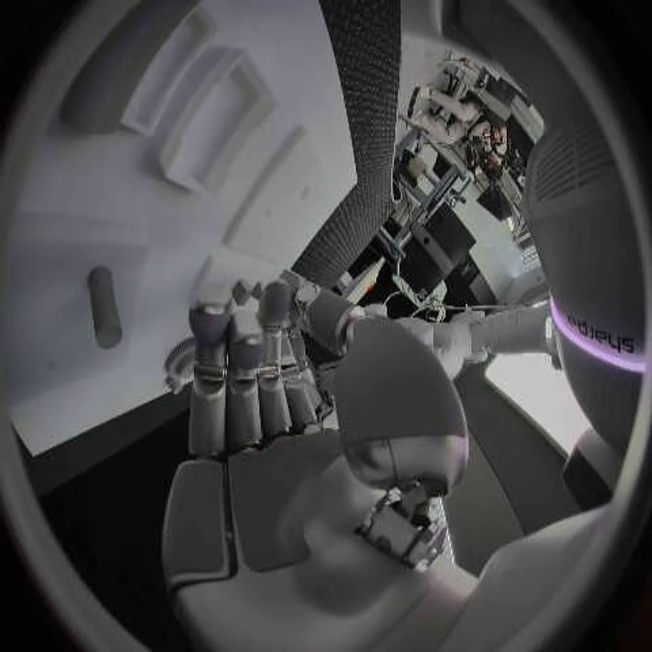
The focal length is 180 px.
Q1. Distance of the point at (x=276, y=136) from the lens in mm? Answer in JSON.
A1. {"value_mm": 113}

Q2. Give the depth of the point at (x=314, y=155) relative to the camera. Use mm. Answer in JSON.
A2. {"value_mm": 153}

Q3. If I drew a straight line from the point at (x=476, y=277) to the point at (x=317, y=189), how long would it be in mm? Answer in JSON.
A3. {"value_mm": 2736}

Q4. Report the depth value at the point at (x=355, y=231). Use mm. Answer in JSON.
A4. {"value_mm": 434}

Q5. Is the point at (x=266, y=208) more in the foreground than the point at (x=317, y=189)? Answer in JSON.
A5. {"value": true}

